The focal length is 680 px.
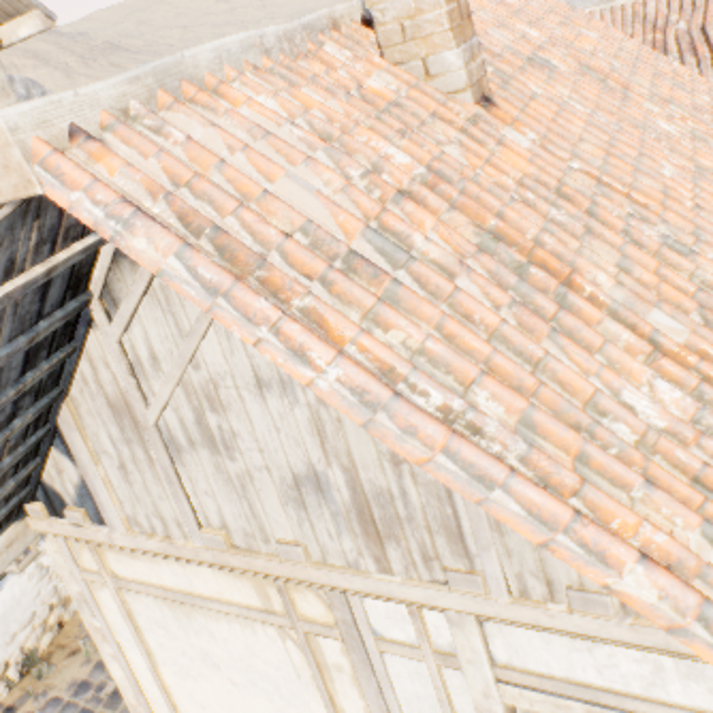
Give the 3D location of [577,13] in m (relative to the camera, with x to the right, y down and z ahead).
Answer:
(2.61, -4.09, 7.86)

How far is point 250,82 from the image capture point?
3.27 meters

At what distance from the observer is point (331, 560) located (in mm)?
4192

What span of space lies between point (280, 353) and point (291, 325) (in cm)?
10

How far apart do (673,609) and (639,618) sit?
127 centimetres

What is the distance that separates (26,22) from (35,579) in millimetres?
6951

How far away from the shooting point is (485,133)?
13.8ft

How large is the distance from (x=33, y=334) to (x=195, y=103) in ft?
4.80

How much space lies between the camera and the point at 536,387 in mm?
2690

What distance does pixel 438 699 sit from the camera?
15.0 ft

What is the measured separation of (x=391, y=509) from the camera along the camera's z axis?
3729 mm

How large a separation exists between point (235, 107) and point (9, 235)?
1.21m

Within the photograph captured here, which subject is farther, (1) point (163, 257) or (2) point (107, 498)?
(2) point (107, 498)

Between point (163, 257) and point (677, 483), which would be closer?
point (163, 257)

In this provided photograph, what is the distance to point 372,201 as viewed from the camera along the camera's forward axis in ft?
9.83

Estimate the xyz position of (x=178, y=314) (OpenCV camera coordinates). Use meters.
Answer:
(-0.97, -0.24, 3.62)

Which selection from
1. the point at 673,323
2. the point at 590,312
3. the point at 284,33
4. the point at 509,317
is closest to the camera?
the point at 509,317

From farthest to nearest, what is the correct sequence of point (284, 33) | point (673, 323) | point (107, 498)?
point (107, 498), point (284, 33), point (673, 323)

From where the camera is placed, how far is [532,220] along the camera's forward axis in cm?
367

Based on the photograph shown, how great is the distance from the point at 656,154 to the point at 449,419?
12.5ft

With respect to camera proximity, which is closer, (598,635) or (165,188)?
(165,188)

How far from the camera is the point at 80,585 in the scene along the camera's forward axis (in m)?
5.90

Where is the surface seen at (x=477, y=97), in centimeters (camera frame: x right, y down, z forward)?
(80, -174, 445)
